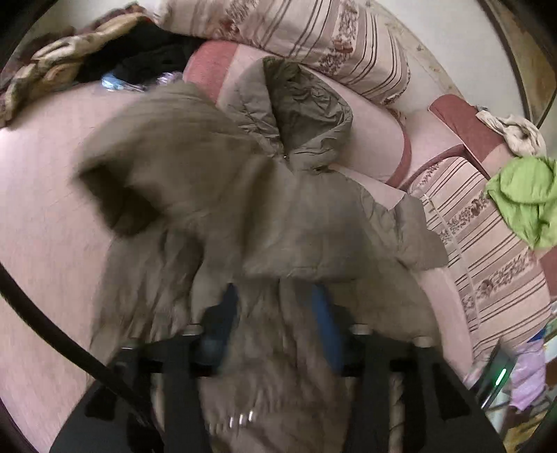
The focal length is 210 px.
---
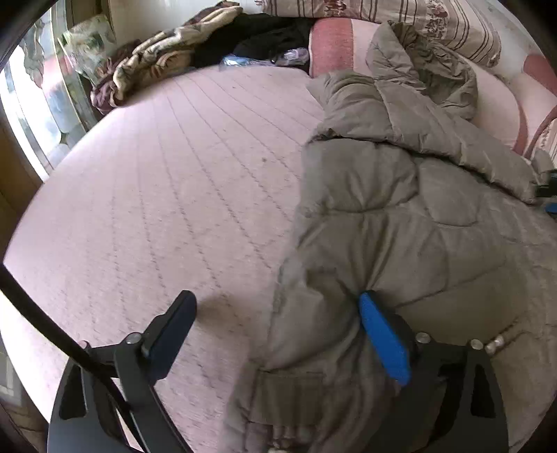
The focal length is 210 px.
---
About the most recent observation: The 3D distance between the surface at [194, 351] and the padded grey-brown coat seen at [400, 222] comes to 6 inches.
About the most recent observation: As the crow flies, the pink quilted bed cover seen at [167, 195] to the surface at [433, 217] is 9 inches.
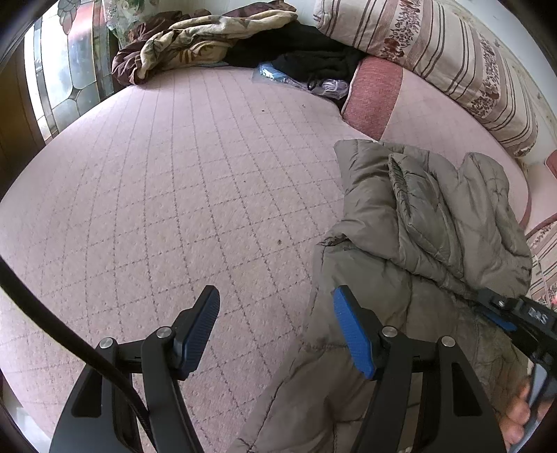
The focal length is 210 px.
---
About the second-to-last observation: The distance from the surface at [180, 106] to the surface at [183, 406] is 16 inches.
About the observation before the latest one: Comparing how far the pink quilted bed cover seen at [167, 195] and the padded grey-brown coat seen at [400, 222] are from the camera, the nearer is the padded grey-brown coat.
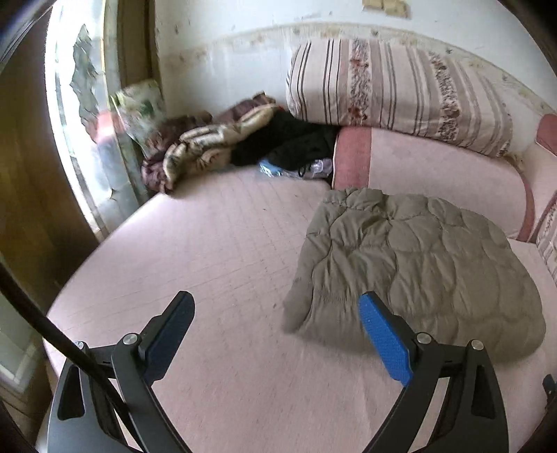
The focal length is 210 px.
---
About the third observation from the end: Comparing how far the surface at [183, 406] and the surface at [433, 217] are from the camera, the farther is the surface at [433, 217].
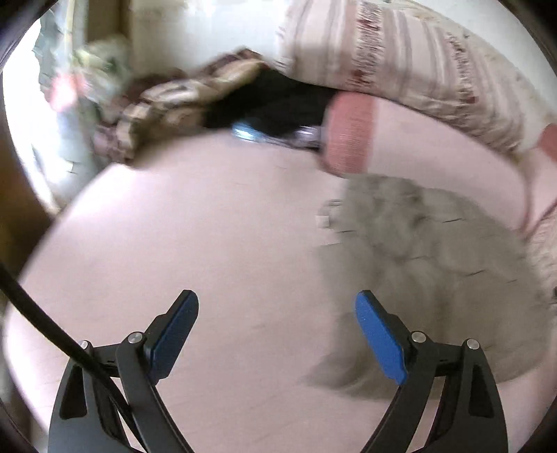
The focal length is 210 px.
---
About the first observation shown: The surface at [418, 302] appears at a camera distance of 13 inches.
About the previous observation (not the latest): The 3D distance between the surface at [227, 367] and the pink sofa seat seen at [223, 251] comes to 9 inches.
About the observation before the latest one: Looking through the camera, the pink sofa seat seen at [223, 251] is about 17 inches away.
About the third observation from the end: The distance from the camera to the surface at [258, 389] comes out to 5 inches.
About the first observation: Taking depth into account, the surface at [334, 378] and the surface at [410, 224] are 14 inches apart.
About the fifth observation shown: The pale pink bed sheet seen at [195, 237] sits 13 inches from the camera.
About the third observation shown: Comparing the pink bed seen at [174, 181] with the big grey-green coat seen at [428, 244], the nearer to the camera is the big grey-green coat.
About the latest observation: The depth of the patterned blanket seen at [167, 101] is 18 inches.
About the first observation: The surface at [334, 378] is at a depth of 7 inches.
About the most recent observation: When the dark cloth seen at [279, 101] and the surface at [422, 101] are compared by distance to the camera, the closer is the surface at [422, 101].
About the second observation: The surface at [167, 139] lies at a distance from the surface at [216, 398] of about 11 inches.
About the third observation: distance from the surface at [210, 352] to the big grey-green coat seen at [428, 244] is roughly 8 inches
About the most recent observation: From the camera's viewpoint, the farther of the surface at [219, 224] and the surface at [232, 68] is the surface at [232, 68].
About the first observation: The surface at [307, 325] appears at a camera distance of 9 inches.
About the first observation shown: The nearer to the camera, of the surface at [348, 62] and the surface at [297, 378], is the surface at [297, 378].
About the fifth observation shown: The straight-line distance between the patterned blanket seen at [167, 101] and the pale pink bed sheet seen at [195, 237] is 17 inches.
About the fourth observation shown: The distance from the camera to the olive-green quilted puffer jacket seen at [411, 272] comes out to 9 inches.
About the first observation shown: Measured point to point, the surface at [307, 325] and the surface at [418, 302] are 10 inches apart.
